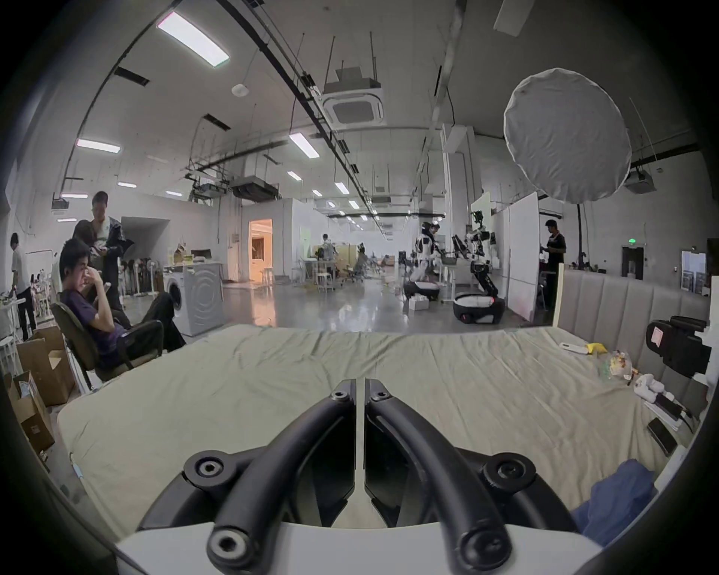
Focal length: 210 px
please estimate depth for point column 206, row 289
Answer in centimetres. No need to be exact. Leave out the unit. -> 209
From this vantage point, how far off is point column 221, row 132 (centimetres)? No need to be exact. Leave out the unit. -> 408
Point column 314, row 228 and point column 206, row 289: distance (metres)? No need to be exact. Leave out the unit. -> 5.81
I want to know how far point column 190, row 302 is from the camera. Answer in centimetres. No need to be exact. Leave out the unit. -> 187
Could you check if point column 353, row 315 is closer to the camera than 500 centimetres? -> yes
